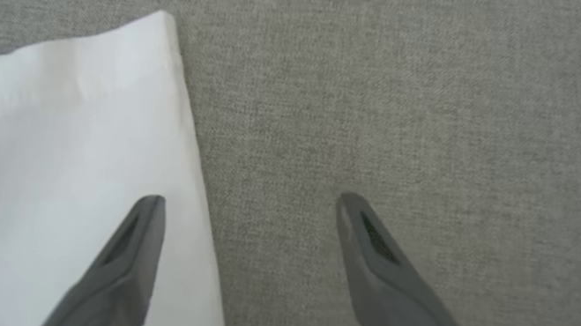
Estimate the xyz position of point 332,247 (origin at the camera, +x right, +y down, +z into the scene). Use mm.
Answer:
(12, 23, 122)

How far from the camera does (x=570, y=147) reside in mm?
129

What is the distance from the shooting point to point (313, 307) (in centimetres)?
11.8

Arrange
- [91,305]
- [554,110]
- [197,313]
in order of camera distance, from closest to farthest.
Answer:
[91,305] → [197,313] → [554,110]

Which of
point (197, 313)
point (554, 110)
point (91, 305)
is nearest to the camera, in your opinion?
point (91, 305)

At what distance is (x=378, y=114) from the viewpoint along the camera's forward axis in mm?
130

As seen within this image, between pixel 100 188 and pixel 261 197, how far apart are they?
0.05 metres

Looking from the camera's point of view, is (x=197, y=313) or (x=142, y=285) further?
(x=197, y=313)

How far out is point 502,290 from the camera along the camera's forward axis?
0.393ft

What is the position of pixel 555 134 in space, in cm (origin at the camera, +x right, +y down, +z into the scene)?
(7.7, -0.8, 13.0)

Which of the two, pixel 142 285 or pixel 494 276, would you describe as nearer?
pixel 142 285

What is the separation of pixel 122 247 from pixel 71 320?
1.9 centimetres

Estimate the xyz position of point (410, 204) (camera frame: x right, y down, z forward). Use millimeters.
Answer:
(33, 12, 124)

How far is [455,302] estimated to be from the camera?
0.390 feet

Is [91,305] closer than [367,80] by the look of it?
Yes

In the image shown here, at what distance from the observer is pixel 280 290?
0.12 metres

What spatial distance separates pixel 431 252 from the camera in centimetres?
12.1

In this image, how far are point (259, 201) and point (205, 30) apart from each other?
5.8cm

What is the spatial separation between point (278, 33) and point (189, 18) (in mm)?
29

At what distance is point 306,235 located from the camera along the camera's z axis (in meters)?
0.12

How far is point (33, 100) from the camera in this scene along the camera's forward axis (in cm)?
12.3

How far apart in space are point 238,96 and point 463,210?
0.238 feet

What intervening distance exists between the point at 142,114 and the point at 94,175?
22 mm
